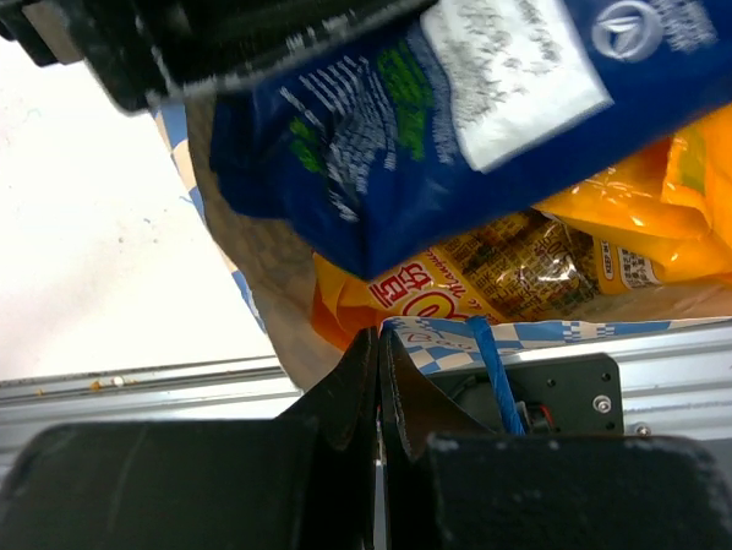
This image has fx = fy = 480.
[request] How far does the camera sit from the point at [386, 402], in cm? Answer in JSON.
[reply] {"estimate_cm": 9.1}
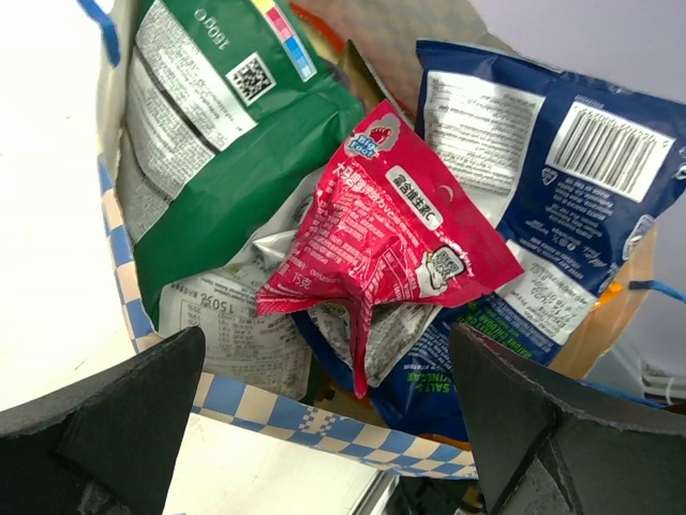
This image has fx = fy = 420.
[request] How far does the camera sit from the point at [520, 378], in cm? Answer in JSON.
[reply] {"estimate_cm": 9.3}
